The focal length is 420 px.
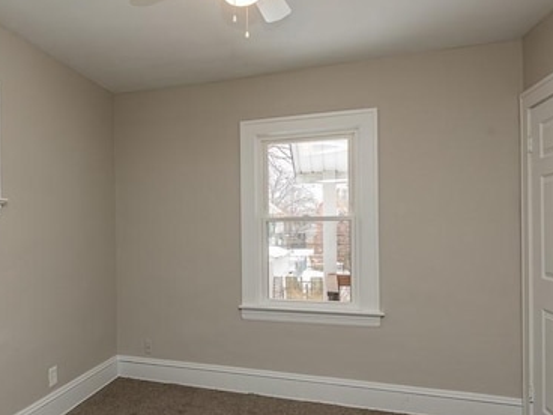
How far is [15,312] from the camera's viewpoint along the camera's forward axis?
2306 mm

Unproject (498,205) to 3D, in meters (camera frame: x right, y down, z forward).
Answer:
(1.42, 0.00, 3.07)

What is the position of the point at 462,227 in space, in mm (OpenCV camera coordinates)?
(1219, 150, 3109)

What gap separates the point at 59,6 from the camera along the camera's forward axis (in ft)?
7.17

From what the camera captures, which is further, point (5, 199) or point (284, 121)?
point (284, 121)

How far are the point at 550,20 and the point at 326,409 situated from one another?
2781 millimetres

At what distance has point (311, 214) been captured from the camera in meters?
3.38

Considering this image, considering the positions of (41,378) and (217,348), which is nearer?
(41,378)

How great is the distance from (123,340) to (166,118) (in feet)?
6.54

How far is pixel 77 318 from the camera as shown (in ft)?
9.58

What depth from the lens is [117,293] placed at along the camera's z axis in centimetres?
350

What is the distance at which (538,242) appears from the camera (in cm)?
284

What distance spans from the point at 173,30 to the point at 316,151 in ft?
4.62

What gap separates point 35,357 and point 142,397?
93 centimetres

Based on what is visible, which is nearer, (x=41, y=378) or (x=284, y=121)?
(x=41, y=378)

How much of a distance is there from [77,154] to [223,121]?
1194 mm

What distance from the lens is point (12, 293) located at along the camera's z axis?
2.29 m

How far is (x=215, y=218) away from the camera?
3.40 m

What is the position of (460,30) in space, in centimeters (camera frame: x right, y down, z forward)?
(109, -108, 290)

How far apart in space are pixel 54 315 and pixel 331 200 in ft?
7.29

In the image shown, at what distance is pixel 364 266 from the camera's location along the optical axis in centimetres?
321
